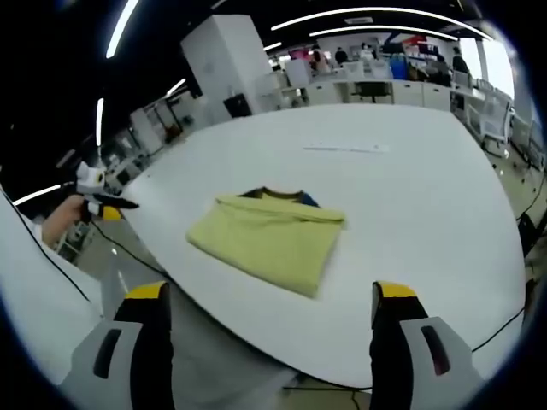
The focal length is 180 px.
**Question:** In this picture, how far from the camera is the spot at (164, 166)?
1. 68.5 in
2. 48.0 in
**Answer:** 2. 48.0 in

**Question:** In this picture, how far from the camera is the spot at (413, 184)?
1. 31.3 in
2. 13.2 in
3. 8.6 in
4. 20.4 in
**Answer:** 2. 13.2 in

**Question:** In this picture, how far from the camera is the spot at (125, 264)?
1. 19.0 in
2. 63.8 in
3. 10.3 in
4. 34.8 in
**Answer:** 1. 19.0 in

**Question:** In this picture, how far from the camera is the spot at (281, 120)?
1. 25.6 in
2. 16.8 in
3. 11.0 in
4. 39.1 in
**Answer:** 4. 39.1 in

